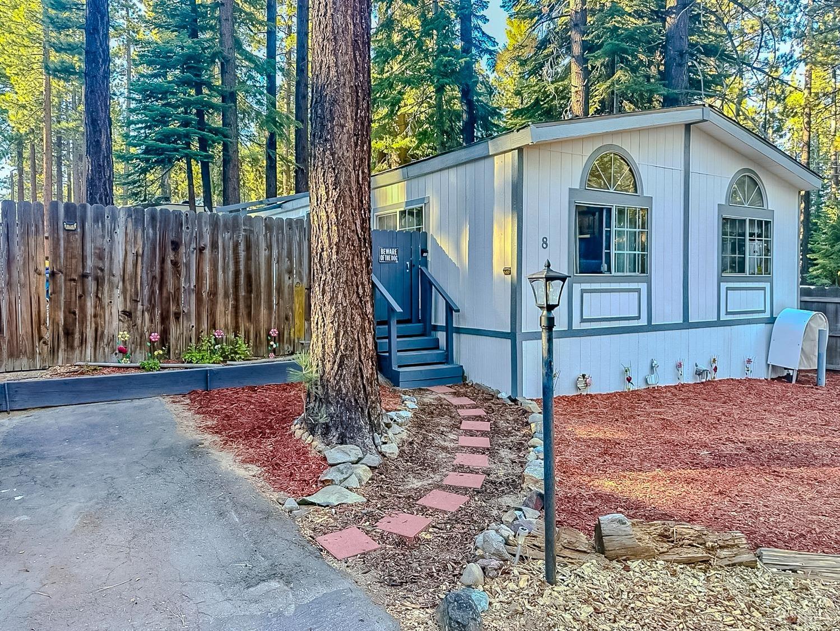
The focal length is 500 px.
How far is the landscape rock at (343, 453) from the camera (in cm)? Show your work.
Opposite edges: (324, 455), (362, 452)
Real span ≈ 28.3 cm
Span in pixels = sqrt((362 - 324)^2 + (455 - 452)^2) = 38 px
Depth = focal length * real span / span in pixels = 500 * 28.3 / 38 = 372.4 cm
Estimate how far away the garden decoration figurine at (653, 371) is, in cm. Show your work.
Opposite edges: (652, 358), (651, 386)
Real span ≈ 40.1 cm
Span in pixels = sqrt((652 - 651)^2 + (386 - 358)^2) = 28 px
Depth = focal length * real span / span in pixels = 500 * 40.1 / 28 = 716.1 cm
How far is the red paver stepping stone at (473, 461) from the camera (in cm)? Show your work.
Opposite edges: (454, 459), (488, 461)
Real span ≈ 27.1 cm
Span in pixels = sqrt((488 - 454)^2 + (461 - 459)^2) = 34 px
Depth = focal length * real span / span in pixels = 500 * 27.1 / 34 = 398.5 cm
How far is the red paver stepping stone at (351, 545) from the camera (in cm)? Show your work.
Opposite edges: (316, 538), (379, 546)
Real span ≈ 33.5 cm
Span in pixels = sqrt((379 - 316)^2 + (546 - 538)^2) = 64 px
Depth = focal length * real span / span in pixels = 500 * 33.5 / 64 = 261.7 cm
